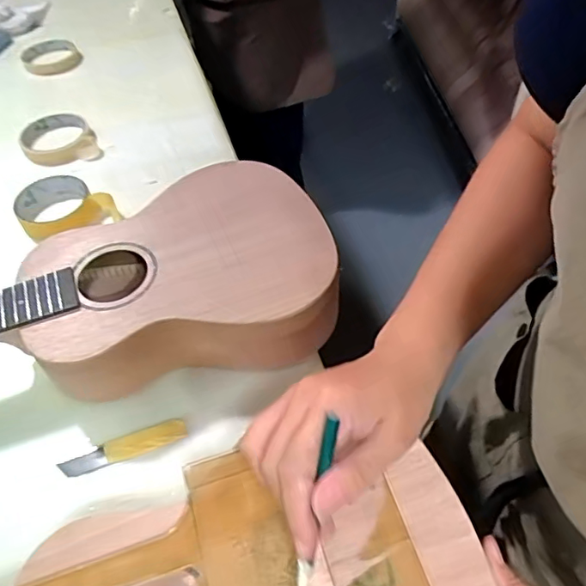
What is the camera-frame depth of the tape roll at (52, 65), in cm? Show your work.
Edge pixels: (23, 65), (79, 50)
Physical span parallel to the image plane ≈ 8.8 cm
Apparent span = √((79 − 23)² + (65 − 50)²) = 58 px
Focal length ≈ 540 px
Distance from the camera = focal length × physical span ÷ apparent span = 540 × 8.8 ÷ 58 = 81.9 cm
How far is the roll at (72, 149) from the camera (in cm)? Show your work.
Edge pixels: (20, 146), (95, 133)
Physical span parallel to the image plane ≈ 9.7 cm
Apparent span = √((95 − 20)² + (146 − 133)²) = 76 px
Distance from the camera = focal length × physical span ÷ apparent span = 540 × 9.7 ÷ 76 = 68.9 cm
